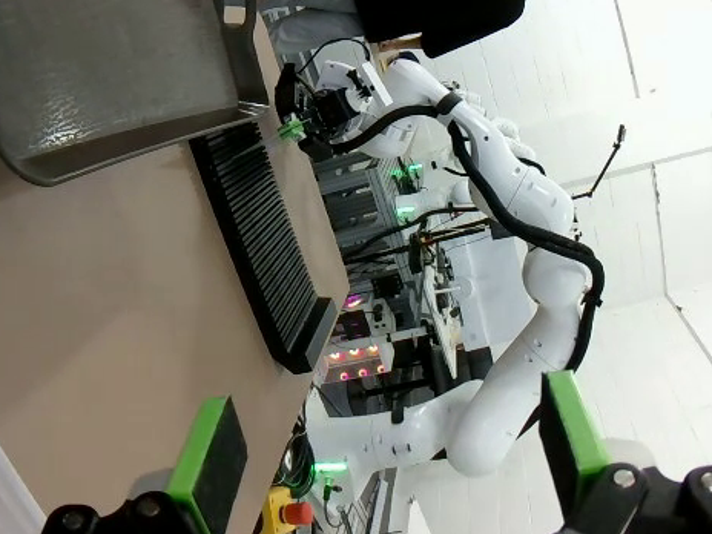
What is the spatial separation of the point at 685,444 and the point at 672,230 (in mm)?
1898

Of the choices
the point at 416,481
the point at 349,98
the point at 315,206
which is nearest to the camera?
the point at 349,98

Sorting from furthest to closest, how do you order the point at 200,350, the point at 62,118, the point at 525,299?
1. the point at 525,299
2. the point at 200,350
3. the point at 62,118

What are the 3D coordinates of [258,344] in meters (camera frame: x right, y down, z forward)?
(-0.127, 0.101, 0.713)

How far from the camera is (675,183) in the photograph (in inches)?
151.42

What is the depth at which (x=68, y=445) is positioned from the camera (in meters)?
0.37

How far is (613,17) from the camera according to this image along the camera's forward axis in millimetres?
3436

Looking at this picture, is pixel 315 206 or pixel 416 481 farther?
pixel 416 481

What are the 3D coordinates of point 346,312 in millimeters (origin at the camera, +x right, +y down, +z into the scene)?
(-52, 236, 2890)

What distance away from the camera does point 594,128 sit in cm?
379.7

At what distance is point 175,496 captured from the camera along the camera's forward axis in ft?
0.34

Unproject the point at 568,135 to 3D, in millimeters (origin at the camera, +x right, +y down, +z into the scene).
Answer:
(1579, -967, 3852)

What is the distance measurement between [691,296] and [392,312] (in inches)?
109.63

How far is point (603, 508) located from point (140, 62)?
1.433 ft

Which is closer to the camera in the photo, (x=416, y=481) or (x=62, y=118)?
(x=62, y=118)

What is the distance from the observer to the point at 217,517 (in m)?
0.12

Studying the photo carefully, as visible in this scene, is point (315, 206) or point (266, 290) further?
point (315, 206)

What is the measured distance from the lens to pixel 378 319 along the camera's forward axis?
2.94 m

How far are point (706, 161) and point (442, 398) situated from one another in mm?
3880

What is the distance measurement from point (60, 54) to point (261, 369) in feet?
1.58

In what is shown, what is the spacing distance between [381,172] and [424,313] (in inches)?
29.54

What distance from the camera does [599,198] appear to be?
400.5 cm

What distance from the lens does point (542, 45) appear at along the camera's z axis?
3.62 metres
